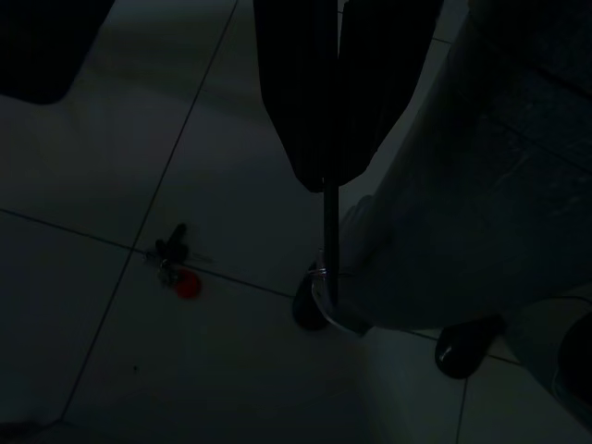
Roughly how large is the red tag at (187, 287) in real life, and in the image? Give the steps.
Physical size ≈ 4.3 cm
Opposite edges: (187, 270), (187, 298)
Size in pixels = 298 - 270 = 28 px
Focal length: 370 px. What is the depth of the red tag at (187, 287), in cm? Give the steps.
Distance from the camera = focal length * physical size / size in pixels = 370 * 4.3 / 28 = 56.8 cm
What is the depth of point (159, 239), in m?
0.591
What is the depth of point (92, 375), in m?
0.535
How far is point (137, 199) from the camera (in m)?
0.609
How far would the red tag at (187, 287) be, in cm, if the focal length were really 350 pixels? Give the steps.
Distance from the camera = focal length * physical size / size in pixels = 350 * 4.3 / 28 = 53.8 cm
